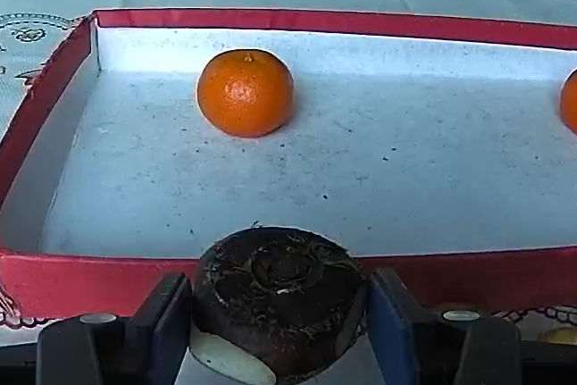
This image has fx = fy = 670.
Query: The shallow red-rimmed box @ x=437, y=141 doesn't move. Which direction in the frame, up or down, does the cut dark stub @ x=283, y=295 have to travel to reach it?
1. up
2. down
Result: 1. up
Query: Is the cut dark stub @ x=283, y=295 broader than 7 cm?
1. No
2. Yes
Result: 1. No
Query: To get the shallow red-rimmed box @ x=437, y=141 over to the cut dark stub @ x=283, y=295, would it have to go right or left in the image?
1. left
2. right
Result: 1. left
